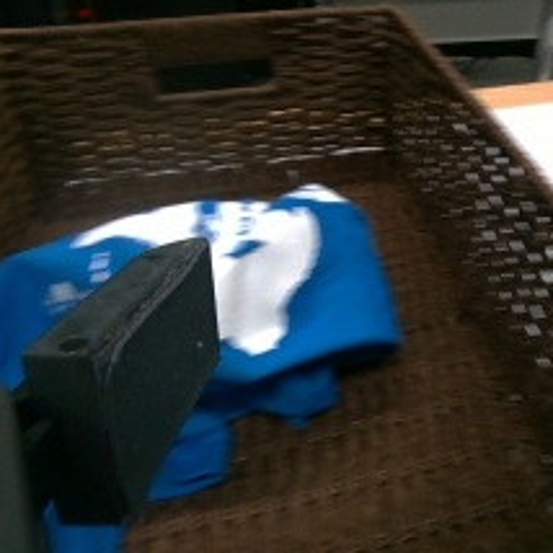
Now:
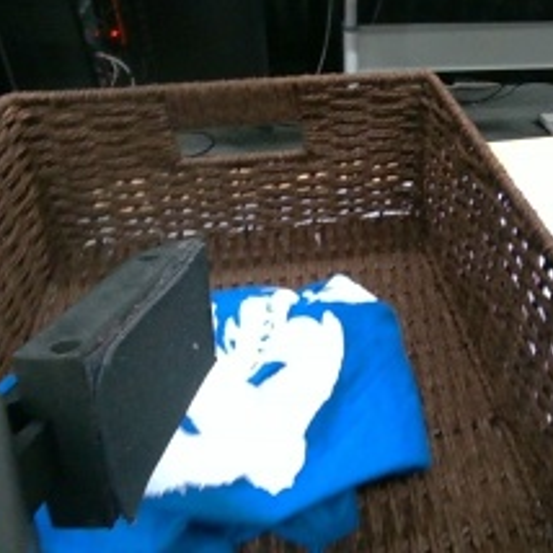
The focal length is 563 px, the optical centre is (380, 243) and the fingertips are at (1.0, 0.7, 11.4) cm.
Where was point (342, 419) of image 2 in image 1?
[319, 300]
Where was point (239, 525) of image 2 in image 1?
[224, 390]
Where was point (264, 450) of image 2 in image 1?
[246, 318]
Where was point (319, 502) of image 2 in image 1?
[297, 365]
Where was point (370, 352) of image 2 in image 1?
[344, 247]
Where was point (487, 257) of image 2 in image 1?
[456, 174]
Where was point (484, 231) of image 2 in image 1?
[454, 152]
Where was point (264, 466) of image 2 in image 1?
[247, 331]
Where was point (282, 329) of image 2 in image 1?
[261, 221]
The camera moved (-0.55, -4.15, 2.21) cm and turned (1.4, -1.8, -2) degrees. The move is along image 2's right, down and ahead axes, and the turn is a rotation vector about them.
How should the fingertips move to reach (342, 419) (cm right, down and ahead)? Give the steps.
In image 1: (319, 300)
Lens distortion: small
Corrected for the turn = (319, 300) rotated by (-1.4, 1.8, 2) degrees = (335, 312)
Shift in y = 312 - 419 = -107 px
Pixels from centre = 312 - 243 = 69 px
Depth = (focal length * move down - pixels from centre * move ahead) / shift = (563 * (-4.15) - 69 * 2.21) / (-107) = (-2336.45 - 152.49) / (-107) = -2488.94 / (-107) = 23.3 cm
Right of the camera = (x - centre x) * depth / focal length = (342 - 380) * 23.3 / 563 = -1.6 cm
Down from the camera = (y - centre y) * depth / focal length = (419 - 243) * 23.3 / 563 = 7.3 cm
Offset = (right, down, depth) - fingertips = (-1.6, 7.3, 23.3) - (1.0, 0.7, 11.4) = (-2.6, 6.6, 11.9) cm
If I closed now, would that point be between the fingertips? no
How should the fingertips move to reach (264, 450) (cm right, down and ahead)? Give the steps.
In image 1: (246, 318)
Lens distortion: small
Corrected for the turn = (246, 318) rotated by (-1.4, 1.8, 2) degrees = (261, 327)
Shift in y = 327 - 450 = -123 px
Pixels from centre = 327 - 243 = 84 px
Depth = (focal length * move down - pixels from centre * move ahead) / shift = (563 * (-4.15) - 84 * 2.21) / (-123) = (-2336.45 - 185.64) / (-123) = -2522.09 / (-123) = 20.5 cm
Right of the camera = (x - centre x) * depth / focal length = (264 - 380) * 20.5 / 563 = -4.2 cm
Down from the camera = (y - centre y) * depth / focal length = (450 - 243) * 20.5 / 563 = 7.5 cm
Offset = (right, down, depth) - fingertips = (-4.2, 7.5, 20.5) - (1.0, 0.7, 11.4) = (-5.2, 6.8, 9.1) cm
If I closed now, would that point be between the fingertips? no
